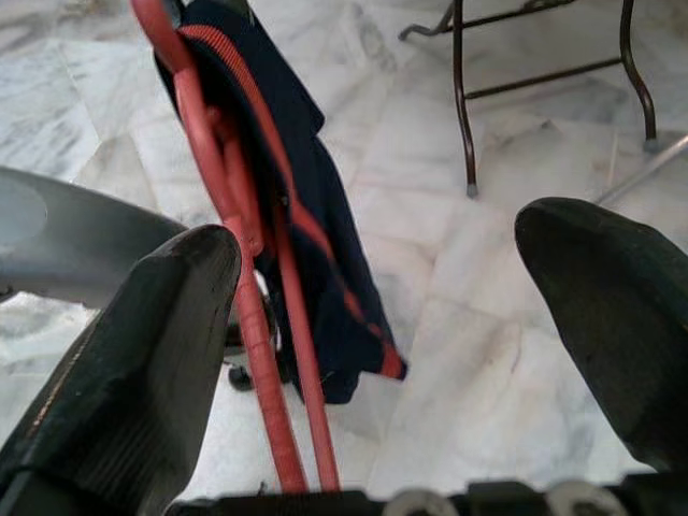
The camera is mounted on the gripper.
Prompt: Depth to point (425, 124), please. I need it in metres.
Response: 1.015 metres

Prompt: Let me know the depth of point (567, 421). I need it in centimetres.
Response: 69.4 centimetres

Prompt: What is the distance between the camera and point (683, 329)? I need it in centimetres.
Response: 6.0 centimetres

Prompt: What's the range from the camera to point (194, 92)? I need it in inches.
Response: 6.7 inches

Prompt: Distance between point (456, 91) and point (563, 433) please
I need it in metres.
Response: 0.662 metres

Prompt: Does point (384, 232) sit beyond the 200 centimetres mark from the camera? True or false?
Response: false

